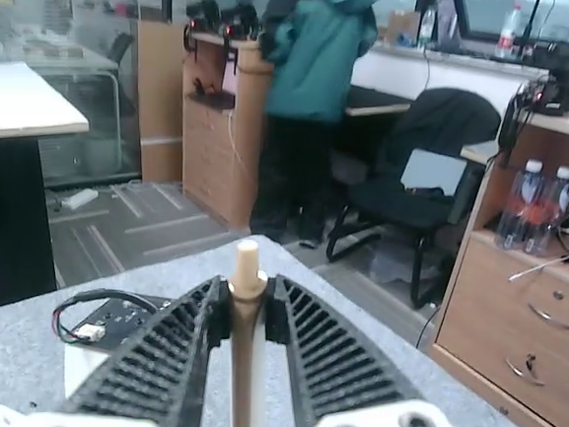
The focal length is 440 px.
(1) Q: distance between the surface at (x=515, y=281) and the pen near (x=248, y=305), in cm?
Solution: 124.1 centimetres
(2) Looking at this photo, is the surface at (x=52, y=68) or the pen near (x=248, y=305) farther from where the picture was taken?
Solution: Looks like the surface at (x=52, y=68).
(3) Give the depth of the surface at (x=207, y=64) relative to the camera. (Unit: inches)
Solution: That's 90.6 inches.
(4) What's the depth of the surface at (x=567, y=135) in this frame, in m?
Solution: The camera is 1.140 metres from the surface at (x=567, y=135).
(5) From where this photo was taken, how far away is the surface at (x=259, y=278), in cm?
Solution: Depth: 13.2 centimetres.
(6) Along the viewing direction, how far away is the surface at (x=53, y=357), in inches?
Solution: It's 20.4 inches away.
